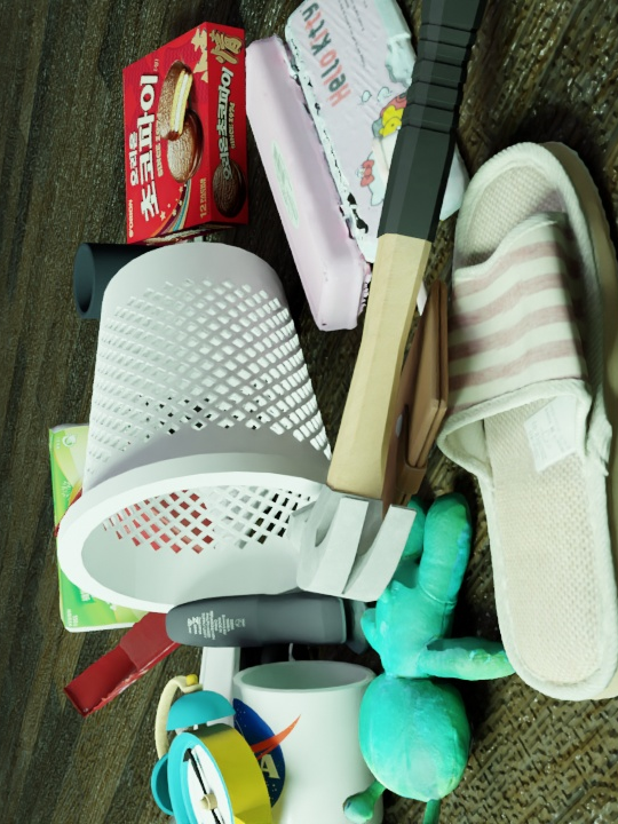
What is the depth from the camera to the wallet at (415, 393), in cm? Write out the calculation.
Opposite edges: (444, 282), (403, 505)
Actual size parallel to the image plane ≈ 11.9 cm
Size in the image = √((444 − 403)² + (505 − 282)²) = 227 px
Focal length ≈ 1050 px
Depth = focal length × actual size ÷ size in the image = 1050 × 11.9 ÷ 227 = 55.0 cm
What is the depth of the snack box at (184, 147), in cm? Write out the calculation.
Opposite edges: (188, 30), (191, 234)
Actual size parallel to the image plane ≈ 16.9 cm
Size in the image = √((191 − 188)² + (234 − 30)²) = 204 px
Depth = focal length × actual size ÷ size in the image = 1050 × 16.9 ÷ 204 = 87.0 cm
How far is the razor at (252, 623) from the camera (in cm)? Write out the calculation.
Opposite edges: (164, 619), (361, 614)
Actual size parallel to the image plane ≈ 12.9 cm
Size in the image = √((361 − 164)² + (619 − 614)²) = 197 px
Depth = focal length × actual size ÷ size in the image = 1050 × 12.9 ÷ 197 = 68.8 cm
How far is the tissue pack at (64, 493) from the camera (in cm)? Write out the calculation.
Opposite edges: (50, 429), (112, 630)
Actual size parallel to the image plane ≈ 20.6 cm
Size in the image = √((112 − 50)² + (630 − 429)²) = 210 px
Depth = focal length × actual size ÷ size in the image = 1050 × 20.6 ÷ 210 = 103.0 cm
